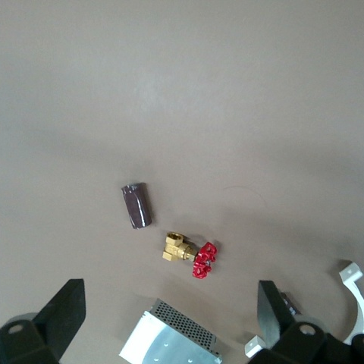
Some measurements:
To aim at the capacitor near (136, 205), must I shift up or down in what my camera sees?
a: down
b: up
b
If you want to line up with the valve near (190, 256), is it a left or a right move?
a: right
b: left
a
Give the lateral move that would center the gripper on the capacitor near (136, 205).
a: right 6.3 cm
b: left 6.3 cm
b
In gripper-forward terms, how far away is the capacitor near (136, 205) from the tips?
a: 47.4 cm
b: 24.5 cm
b
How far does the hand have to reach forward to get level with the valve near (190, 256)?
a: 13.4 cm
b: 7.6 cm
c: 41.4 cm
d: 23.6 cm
d
